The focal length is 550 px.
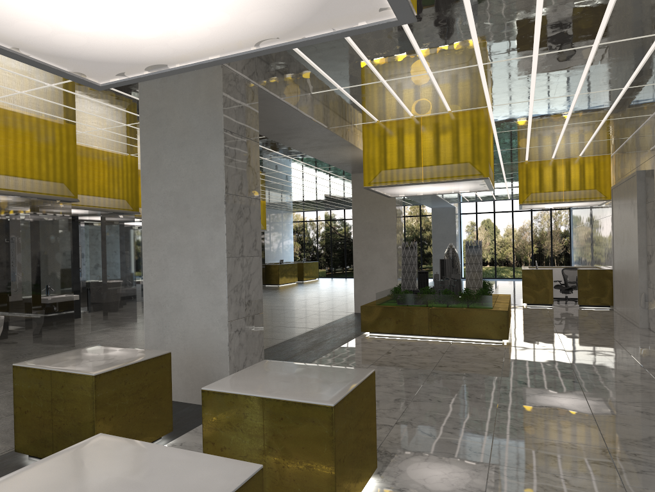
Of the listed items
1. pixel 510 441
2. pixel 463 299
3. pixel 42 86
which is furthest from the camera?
pixel 463 299

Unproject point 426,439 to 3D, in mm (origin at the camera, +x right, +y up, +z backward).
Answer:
(1219, -2476, -7496)

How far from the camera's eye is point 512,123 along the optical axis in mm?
17172

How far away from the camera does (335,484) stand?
4.71 metres

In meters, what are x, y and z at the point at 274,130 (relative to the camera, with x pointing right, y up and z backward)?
(-1.28, 2.79, -13.40)

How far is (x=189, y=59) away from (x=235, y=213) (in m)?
4.19

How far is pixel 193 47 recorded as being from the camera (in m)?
4.43

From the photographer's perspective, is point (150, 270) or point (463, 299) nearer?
point (150, 270)

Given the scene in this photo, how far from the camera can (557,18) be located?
9491 millimetres

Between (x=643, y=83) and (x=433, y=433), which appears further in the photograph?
(x=643, y=83)

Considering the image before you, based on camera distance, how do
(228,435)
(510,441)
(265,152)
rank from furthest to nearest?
(265,152) > (510,441) > (228,435)

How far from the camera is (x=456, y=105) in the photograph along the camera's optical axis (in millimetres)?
14473

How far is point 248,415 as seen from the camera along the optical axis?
4.94 meters

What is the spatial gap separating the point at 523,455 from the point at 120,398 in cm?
475

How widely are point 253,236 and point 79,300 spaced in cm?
1318

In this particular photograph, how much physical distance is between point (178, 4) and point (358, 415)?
396cm

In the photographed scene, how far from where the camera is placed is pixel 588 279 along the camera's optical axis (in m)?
24.3

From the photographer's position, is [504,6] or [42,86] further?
[42,86]

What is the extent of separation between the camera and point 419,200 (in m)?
35.6

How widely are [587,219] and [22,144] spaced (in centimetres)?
3005

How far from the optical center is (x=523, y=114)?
52.5 ft

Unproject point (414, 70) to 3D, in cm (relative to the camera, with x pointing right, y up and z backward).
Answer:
(163, 340, -1140)

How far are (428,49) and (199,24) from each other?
7011 millimetres
